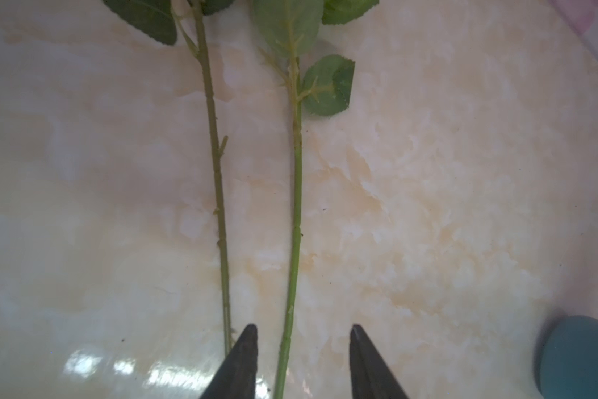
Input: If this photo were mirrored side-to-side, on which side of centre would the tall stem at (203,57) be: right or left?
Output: right
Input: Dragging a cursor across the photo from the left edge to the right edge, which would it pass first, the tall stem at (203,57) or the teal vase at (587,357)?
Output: the tall stem
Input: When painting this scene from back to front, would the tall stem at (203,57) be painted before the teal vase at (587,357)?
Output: no
